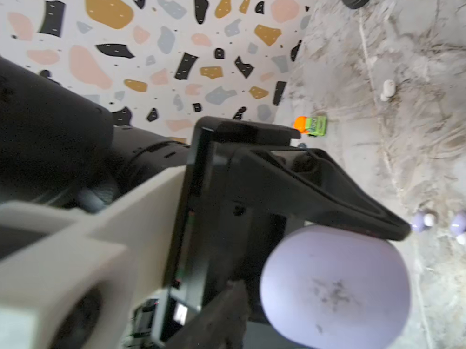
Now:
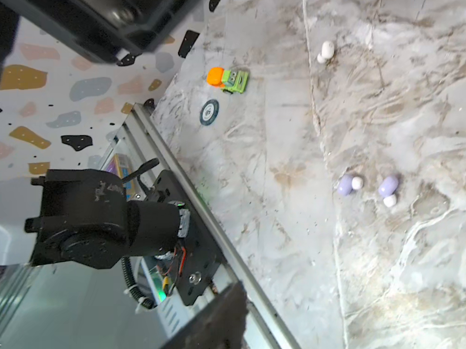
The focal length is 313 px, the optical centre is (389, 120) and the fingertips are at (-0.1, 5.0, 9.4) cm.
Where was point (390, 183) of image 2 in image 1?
[461, 220]
